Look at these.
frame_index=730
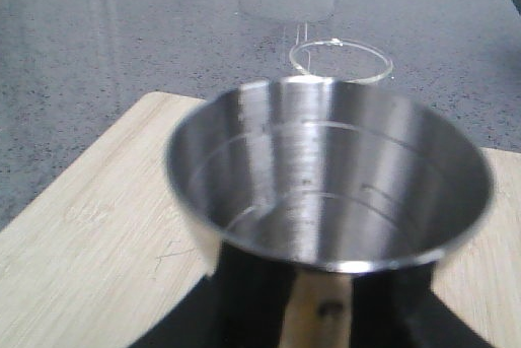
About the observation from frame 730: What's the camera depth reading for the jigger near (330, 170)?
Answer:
3.9in.
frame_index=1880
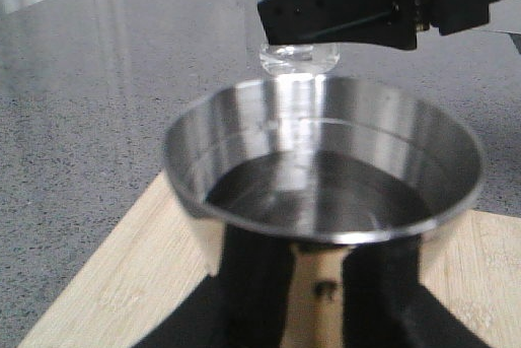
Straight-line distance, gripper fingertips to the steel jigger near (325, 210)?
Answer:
1.0in.
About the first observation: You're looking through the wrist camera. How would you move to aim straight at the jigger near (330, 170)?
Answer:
0.2in to the right; 1.1in up.
